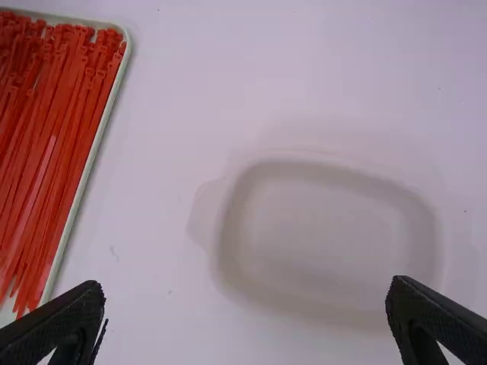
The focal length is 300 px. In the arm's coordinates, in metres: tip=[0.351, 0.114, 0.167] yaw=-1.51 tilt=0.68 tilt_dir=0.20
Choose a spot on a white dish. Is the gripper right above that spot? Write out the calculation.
White dish: at (327, 236)
Going straight down, the gripper lands at: (270, 265)
Gap right in the picture: about 0.056 m
Gap up in the picture: about 0.028 m
Picture right, in the arm's axes = (cos(yaw), sin(yaw)) = (cos(-1.51), sin(-1.51)) = (0.061, -0.998)
Picture up, in the arm's axes = (-sin(yaw), cos(yaw)) = (0.998, 0.061)
Move = gap right * picture right + gap up * picture up = 0.056 * (0.061, -0.998) + 0.028 * (0.998, 0.061) = (0.031, -0.054) m
Goal = tip + move = (0.351, 0.114) + (0.031, -0.054) = (0.382, 0.060) m
Distance to move = sqrt(0.031^2 + (-0.054)^2) = 0.062 m
Lined up (within 0.02 m)? 0.062 >= 0.02, so no
